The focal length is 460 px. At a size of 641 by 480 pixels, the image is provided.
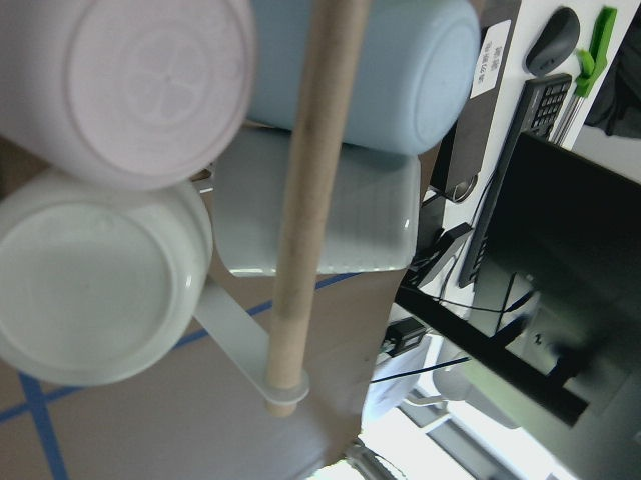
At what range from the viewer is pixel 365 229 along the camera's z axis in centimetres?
19.5

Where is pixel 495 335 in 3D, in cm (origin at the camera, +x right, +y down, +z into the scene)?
(25.4, 14.2, 67.7)

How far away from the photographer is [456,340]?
0.638 m

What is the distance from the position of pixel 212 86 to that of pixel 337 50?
31 mm

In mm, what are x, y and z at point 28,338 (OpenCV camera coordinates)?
(-74, 25, 116)

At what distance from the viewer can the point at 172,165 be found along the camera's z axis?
0.112 m

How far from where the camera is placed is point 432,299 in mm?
671

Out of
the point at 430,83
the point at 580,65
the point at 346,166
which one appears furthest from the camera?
the point at 580,65

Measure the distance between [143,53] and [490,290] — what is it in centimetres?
64.4

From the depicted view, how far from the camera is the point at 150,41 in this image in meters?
0.094

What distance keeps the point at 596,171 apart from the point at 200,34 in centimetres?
48.1

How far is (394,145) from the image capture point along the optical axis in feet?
0.565

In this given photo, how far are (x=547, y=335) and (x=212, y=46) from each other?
2.045 feet

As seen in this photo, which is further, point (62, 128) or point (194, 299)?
point (194, 299)

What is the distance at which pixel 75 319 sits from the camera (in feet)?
0.394

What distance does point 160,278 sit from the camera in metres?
0.124

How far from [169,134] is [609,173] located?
18.97 inches

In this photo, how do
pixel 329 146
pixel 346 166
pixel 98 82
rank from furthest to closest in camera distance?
pixel 346 166 > pixel 329 146 > pixel 98 82

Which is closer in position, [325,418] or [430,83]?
[430,83]

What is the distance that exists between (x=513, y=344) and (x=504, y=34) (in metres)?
0.422

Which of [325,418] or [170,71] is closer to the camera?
[170,71]

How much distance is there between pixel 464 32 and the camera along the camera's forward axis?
6.29 inches

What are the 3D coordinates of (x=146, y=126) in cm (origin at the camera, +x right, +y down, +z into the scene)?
(-3.9, -2.5, 10.2)
